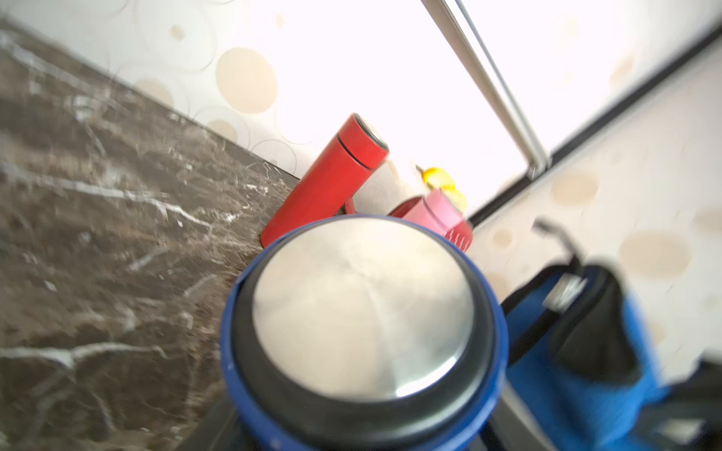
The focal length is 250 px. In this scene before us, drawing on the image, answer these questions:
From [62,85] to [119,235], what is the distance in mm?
221

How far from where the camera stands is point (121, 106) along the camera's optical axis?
14.01 inches

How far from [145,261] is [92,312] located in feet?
0.195

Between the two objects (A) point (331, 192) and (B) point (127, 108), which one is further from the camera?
(B) point (127, 108)

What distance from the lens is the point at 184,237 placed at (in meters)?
0.302

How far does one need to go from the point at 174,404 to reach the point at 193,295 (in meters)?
0.095

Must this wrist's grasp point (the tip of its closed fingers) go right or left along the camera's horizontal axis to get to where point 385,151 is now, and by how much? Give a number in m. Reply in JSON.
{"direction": "right", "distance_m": 0.032}

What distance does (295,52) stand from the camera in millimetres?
450

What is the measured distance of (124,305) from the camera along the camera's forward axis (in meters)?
0.225

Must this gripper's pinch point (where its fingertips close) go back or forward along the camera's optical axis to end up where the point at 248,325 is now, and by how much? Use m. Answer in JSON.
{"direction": "back", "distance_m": 0.033}

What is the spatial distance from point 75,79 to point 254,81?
23.4 cm

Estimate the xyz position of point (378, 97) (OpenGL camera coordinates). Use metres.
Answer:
(0.044, 0.253, -0.541)

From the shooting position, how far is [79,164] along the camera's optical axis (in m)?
0.270

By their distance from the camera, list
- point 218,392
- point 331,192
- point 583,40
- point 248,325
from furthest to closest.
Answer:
point 583,40
point 331,192
point 218,392
point 248,325

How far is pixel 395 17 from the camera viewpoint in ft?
1.466

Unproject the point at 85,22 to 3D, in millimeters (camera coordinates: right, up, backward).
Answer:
(-388, 270, -360)

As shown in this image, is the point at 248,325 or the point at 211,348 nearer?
the point at 248,325

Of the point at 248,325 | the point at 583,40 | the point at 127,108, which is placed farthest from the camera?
the point at 583,40

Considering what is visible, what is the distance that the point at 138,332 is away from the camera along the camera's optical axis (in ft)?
0.723

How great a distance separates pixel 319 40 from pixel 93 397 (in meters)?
0.512

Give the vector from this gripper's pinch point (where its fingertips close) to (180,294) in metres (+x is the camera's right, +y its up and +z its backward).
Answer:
(-0.184, -0.017, -0.167)

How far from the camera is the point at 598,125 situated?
689 millimetres

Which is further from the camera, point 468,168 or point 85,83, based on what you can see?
point 468,168

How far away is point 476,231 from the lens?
0.882m

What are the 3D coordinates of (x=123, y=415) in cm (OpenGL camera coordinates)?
(-17.3, -13.2, -18.6)

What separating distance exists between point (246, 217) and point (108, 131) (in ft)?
0.617

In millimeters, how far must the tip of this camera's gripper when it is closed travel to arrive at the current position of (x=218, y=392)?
212
